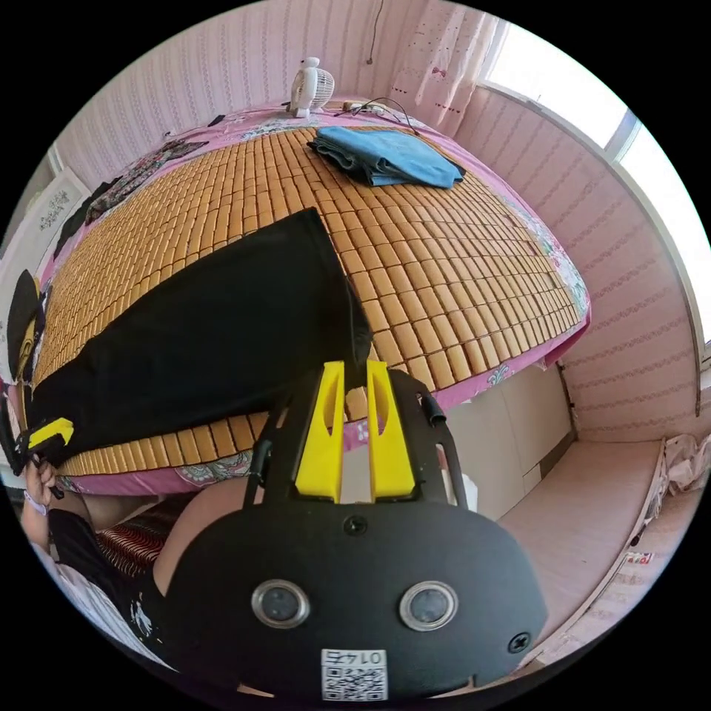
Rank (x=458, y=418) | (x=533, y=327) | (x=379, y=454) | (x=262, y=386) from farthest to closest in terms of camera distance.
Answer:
(x=458, y=418), (x=533, y=327), (x=262, y=386), (x=379, y=454)

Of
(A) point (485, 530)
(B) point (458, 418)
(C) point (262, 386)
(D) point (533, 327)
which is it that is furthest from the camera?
(B) point (458, 418)

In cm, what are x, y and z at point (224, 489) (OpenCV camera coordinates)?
(-14.1, 13.5, 17.2)

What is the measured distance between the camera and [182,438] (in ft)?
0.558

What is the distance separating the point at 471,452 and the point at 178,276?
3.480ft

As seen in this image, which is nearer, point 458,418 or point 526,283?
point 526,283

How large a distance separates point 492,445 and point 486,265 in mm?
855

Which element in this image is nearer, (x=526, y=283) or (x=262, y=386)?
(x=262, y=386)

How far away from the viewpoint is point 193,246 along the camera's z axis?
0.750 ft

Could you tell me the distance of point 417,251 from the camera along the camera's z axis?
9.91 inches

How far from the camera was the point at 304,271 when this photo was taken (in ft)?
0.703

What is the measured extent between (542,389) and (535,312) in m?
1.023

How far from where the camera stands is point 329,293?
211 millimetres

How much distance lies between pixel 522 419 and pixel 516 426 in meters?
0.056

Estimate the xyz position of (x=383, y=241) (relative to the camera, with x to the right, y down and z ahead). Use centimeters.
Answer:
(3.5, -16.3, 25.2)

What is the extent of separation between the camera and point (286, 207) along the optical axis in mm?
261

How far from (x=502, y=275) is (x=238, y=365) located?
0.379 meters

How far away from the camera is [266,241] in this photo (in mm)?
220

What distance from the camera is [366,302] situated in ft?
0.740

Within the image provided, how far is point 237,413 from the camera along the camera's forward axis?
0.183 metres

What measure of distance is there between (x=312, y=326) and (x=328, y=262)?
82 millimetres

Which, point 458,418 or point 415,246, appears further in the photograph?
point 458,418

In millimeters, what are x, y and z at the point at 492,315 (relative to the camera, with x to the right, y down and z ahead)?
(179, -62, 238)
